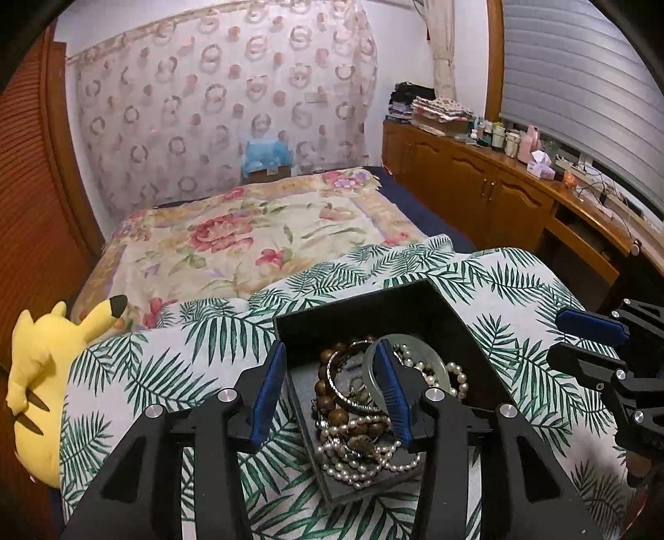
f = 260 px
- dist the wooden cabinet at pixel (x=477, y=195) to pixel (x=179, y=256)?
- approx 1.480 m
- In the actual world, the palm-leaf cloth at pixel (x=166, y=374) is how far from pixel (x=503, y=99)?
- 2.109 m or so.
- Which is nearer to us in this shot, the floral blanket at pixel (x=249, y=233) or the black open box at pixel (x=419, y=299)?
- It looks like the black open box is nearer.
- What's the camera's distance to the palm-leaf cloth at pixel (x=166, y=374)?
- Close to 0.192 m.
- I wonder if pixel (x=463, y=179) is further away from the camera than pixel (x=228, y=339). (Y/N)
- Y
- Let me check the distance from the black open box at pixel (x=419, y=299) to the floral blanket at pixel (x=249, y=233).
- Looks like 0.810 m.
